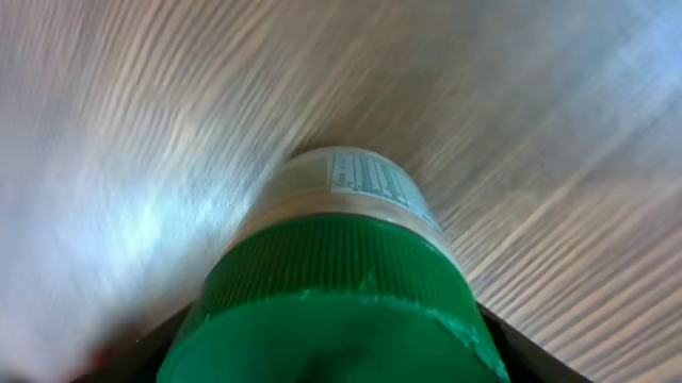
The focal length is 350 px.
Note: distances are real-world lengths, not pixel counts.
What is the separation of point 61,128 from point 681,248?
0.828 ft

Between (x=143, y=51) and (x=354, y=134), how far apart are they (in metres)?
0.082

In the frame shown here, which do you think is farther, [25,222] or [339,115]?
[25,222]

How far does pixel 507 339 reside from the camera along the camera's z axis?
69 millimetres

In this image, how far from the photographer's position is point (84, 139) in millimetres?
136

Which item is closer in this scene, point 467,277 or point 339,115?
point 339,115

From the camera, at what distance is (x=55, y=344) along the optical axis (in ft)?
0.577

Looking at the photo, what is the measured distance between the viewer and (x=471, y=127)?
0.412 ft

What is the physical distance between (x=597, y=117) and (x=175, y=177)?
0.161 m

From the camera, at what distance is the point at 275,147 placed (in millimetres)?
133

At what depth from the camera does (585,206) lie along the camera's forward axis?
0.134 m

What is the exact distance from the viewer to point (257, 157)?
0.135m

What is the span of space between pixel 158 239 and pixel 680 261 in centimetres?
21.8

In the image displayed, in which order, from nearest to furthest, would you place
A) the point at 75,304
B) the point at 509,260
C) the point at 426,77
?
the point at 426,77
the point at 509,260
the point at 75,304

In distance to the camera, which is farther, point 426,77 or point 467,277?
point 467,277

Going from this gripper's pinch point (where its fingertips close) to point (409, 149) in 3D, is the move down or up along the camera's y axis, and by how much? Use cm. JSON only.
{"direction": "up", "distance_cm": 5.0}

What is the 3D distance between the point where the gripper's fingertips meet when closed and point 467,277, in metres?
0.077

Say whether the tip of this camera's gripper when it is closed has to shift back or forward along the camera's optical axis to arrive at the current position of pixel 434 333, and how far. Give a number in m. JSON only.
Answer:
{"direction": "back", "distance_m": 0.043}

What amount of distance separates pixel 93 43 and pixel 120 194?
59 millimetres

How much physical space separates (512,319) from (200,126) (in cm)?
15.7

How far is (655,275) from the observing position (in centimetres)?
14.3

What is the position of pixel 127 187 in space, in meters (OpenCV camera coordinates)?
(-0.087, -0.001, 0.143)

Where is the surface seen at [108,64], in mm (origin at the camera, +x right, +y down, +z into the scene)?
(-85, -46, 126)

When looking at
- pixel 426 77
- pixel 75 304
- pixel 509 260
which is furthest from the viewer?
pixel 75 304

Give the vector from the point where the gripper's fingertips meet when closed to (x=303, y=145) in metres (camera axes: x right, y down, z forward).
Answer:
(-0.013, -0.052, 0.037)

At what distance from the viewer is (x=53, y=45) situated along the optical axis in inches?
4.91

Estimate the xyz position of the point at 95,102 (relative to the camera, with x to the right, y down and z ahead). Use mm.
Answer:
(-93, -34, 131)
